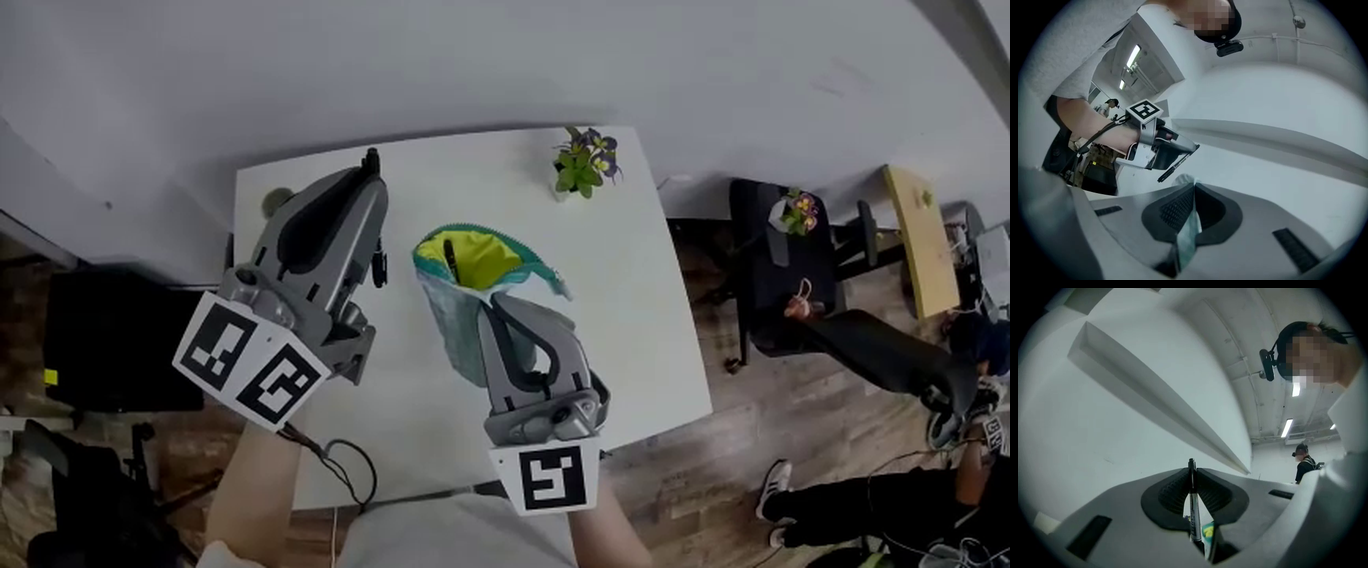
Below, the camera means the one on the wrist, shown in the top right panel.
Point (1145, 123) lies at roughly 15.1 cm from the camera.
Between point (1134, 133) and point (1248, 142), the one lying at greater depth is point (1248, 142).
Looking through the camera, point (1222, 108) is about 62.9 cm away.
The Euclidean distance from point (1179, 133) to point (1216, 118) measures 53.0 cm.
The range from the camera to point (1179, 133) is 99.8 cm.
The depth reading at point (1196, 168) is 65.2 cm.
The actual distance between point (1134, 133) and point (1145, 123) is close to 3.8 cm.
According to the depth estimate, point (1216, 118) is 61.4 cm from the camera.
